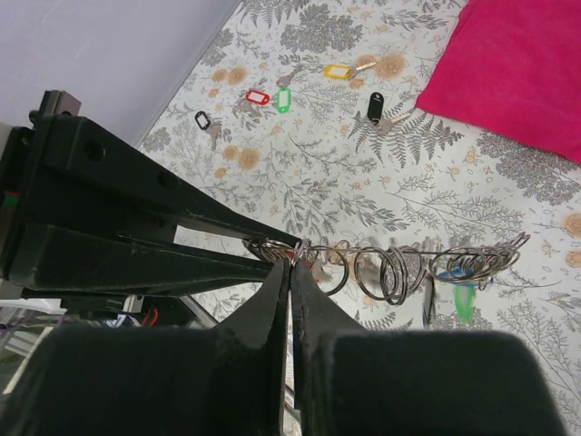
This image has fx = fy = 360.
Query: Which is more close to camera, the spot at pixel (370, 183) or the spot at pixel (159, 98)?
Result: The spot at pixel (370, 183).
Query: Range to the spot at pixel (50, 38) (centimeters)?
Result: 56.6 cm.
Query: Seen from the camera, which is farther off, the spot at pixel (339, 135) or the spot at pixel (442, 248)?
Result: The spot at pixel (339, 135).
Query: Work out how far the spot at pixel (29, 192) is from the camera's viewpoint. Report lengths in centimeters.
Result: 12.0 cm.
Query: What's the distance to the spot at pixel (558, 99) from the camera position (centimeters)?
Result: 42.5 cm.
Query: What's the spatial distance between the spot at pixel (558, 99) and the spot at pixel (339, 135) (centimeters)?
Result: 27.8 cm.
